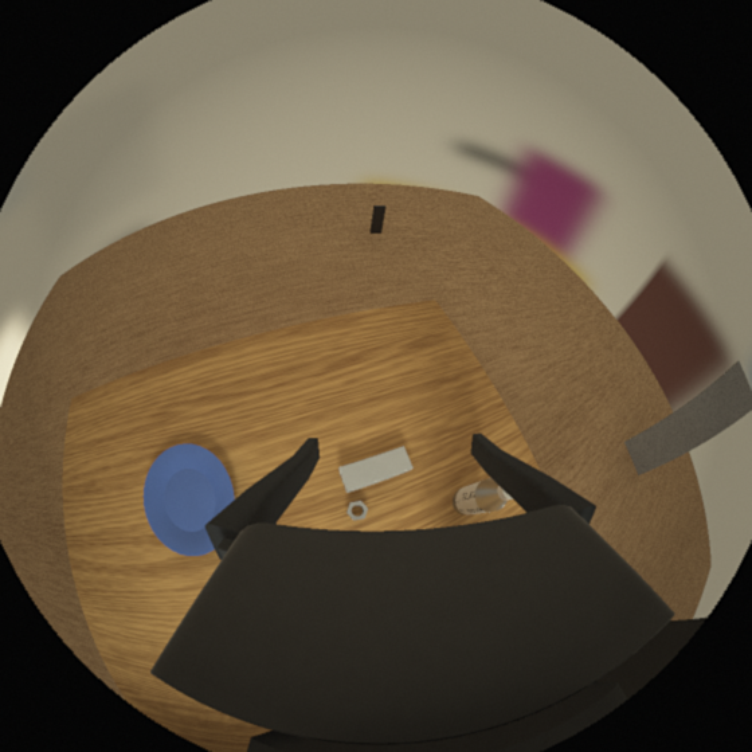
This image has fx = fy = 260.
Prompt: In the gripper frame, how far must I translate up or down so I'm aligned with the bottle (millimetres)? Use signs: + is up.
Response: -168

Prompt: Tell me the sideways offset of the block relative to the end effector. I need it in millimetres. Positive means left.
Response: 17

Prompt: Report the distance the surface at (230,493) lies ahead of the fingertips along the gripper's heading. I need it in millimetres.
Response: 183

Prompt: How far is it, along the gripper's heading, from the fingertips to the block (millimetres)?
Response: 251

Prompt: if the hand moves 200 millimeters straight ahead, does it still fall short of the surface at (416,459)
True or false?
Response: True.

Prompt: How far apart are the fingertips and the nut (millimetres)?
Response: 300

